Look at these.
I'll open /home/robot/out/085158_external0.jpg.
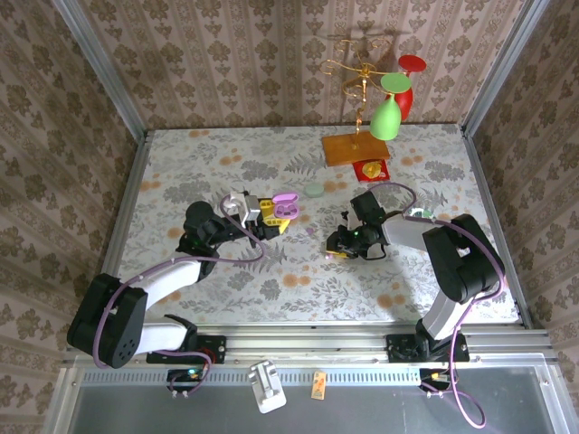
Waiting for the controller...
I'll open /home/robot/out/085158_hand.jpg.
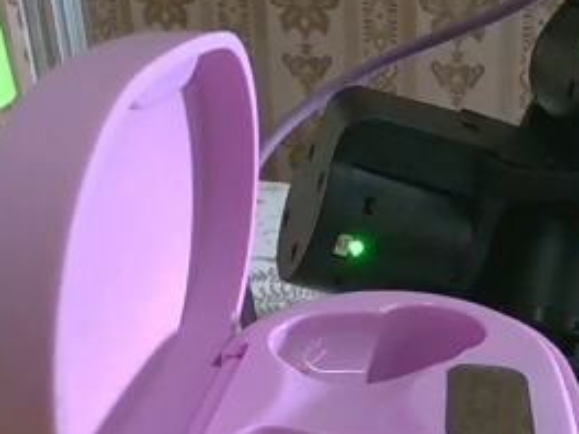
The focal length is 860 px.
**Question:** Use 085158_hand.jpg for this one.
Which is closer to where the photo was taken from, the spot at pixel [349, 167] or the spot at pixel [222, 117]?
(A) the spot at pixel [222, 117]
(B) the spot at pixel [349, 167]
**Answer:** (A)

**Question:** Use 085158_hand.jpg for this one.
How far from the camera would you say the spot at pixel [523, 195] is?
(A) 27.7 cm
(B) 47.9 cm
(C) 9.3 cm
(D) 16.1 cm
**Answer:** (A)

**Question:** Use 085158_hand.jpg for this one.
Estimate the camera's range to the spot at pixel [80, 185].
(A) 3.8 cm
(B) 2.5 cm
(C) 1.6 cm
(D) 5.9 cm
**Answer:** (D)

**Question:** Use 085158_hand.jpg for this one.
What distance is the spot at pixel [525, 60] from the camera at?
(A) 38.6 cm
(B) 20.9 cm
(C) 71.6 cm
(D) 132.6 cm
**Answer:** (C)

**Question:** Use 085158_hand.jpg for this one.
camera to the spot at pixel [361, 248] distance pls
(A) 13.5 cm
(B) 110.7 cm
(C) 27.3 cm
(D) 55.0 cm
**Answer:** (C)

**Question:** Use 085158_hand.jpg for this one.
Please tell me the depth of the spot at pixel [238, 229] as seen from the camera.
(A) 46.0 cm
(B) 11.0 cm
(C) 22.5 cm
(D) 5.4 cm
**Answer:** (B)

